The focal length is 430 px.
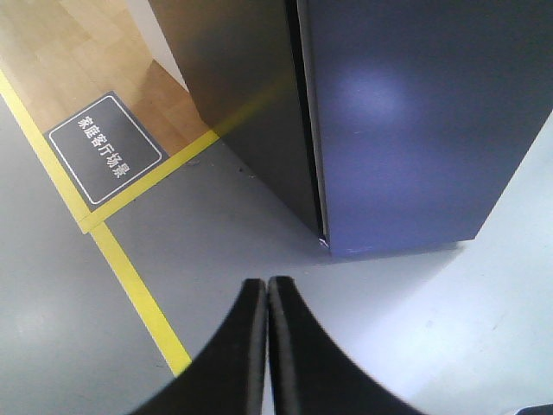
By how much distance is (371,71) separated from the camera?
0.559 metres

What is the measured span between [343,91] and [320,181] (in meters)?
0.255

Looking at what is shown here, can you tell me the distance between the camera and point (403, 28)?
496 millimetres

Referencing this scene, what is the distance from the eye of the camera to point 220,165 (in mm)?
1318

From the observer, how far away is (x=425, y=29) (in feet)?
1.626

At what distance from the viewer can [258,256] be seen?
117.1cm

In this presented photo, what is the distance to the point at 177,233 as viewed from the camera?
4.091 ft

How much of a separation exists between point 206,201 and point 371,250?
1.666 ft

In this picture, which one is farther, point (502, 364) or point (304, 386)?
point (502, 364)

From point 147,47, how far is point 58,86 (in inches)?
14.47

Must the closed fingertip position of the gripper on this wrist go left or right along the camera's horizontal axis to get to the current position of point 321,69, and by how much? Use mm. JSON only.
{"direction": "right", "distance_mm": 73}

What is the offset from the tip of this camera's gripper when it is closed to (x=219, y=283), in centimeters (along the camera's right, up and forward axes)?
(-12.5, -21.6, 103.7)

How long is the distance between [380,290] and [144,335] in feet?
2.069

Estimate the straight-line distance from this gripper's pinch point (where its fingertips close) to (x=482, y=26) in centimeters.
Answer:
49.6

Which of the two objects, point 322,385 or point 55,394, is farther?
point 55,394

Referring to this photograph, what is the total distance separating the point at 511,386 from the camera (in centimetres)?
94.6

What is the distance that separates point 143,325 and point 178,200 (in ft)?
1.221

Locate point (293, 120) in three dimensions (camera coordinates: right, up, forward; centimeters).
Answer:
(4.9, 12.7, 73.4)

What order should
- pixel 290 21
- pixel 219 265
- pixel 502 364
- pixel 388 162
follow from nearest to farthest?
pixel 290 21, pixel 388 162, pixel 502 364, pixel 219 265

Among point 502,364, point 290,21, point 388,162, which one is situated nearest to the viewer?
point 290,21

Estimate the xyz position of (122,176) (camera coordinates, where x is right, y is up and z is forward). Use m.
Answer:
(-0.464, 0.054, 1.373)

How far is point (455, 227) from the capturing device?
0.948 meters

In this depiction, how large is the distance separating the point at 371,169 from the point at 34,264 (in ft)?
3.523

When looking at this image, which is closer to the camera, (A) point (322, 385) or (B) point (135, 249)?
(A) point (322, 385)

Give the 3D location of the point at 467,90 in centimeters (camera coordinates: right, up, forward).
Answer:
(27.4, 14.0, 57.4)

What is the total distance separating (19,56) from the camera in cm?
172.7

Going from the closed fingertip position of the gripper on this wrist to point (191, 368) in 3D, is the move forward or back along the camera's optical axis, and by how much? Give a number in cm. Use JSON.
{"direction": "back", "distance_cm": 5.2}
